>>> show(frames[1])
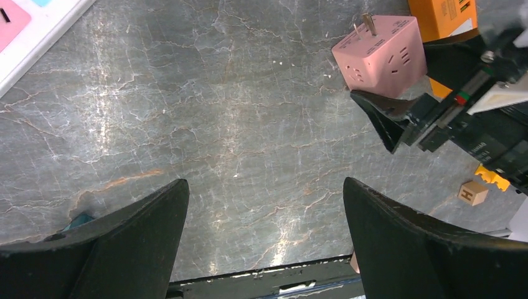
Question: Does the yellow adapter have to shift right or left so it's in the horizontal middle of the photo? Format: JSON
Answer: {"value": "left"}

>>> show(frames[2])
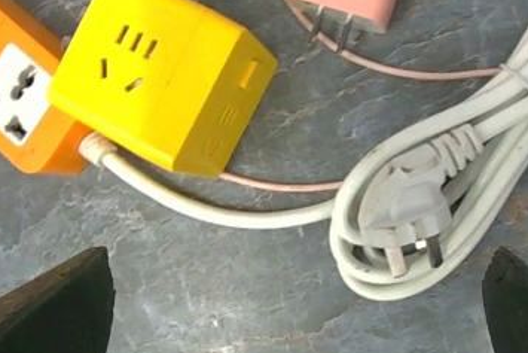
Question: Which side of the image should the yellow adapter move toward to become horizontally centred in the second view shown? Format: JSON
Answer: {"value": "right"}

